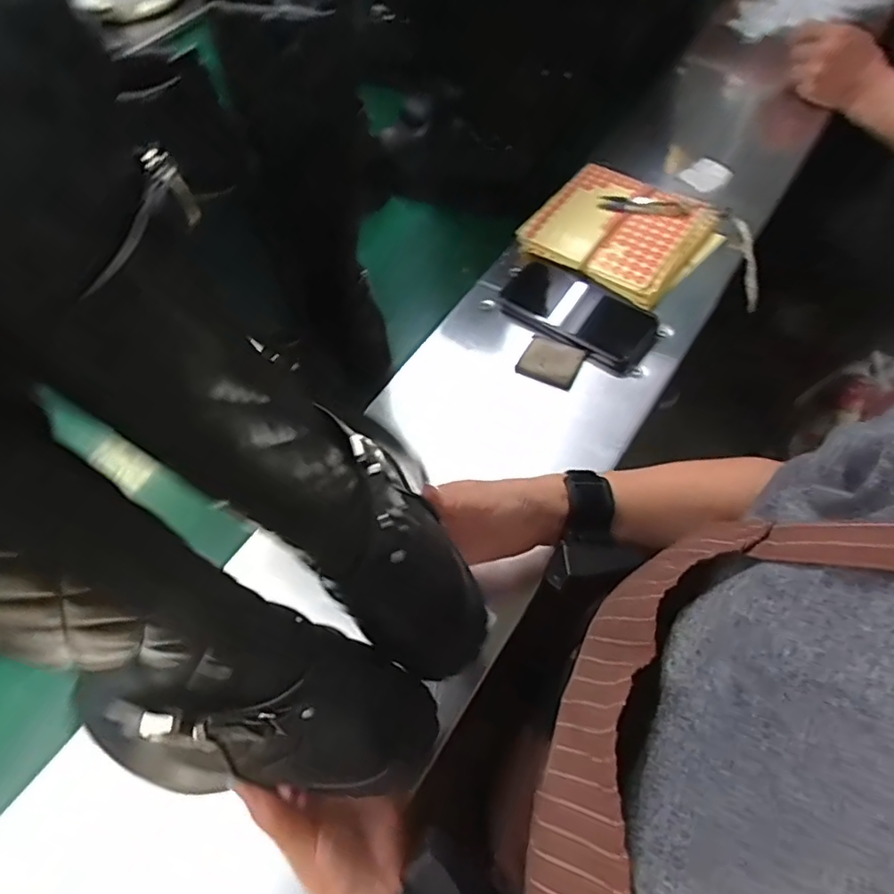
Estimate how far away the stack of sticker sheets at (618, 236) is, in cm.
71.2
